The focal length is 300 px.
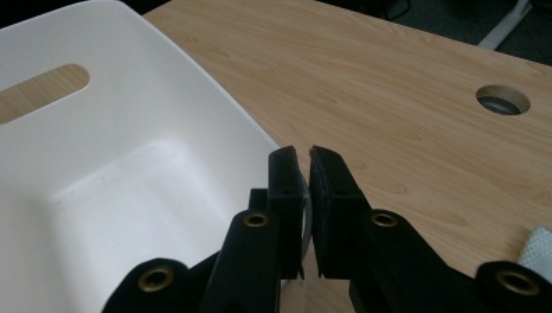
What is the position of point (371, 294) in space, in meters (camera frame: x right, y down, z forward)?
(0.022, 0.031, 0.068)

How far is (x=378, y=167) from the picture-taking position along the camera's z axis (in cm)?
28.4

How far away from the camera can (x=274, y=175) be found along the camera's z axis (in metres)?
0.085

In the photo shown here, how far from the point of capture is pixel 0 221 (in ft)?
0.765

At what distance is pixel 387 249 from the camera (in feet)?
0.201

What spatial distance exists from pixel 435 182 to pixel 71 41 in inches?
12.63

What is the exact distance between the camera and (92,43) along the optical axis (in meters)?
0.237

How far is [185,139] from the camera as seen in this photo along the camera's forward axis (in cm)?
28.2

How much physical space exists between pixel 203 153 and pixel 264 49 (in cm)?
22.9

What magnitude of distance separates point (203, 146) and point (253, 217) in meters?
0.192

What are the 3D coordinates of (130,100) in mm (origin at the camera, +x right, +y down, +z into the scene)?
(-134, -51, 275)

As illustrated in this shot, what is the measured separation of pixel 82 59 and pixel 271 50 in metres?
0.247

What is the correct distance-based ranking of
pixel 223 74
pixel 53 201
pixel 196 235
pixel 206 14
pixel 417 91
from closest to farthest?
pixel 196 235, pixel 53 201, pixel 417 91, pixel 223 74, pixel 206 14

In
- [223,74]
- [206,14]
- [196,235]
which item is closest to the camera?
[196,235]

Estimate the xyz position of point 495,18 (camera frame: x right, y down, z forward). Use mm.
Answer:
(1074, -674, 1488)

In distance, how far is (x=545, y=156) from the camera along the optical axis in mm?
274

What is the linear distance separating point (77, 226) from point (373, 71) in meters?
0.355

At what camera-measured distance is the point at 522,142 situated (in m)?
0.287

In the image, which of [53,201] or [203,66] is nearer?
[53,201]

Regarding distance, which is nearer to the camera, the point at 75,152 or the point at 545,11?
the point at 75,152

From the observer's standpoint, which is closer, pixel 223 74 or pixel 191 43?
pixel 223 74

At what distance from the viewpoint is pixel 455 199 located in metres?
0.255

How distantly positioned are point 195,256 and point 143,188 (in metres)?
0.088
